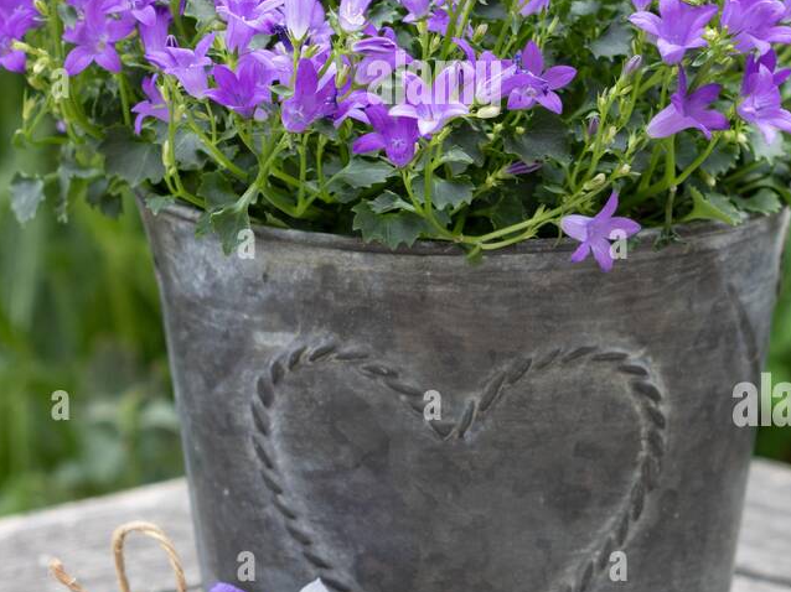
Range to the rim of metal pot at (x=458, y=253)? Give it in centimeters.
81.8 centimeters
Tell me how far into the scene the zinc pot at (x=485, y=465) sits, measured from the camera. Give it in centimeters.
83.6 centimeters
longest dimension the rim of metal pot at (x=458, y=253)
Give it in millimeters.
157 millimeters
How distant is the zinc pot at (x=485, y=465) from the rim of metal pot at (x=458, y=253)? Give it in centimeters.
5.6 centimeters
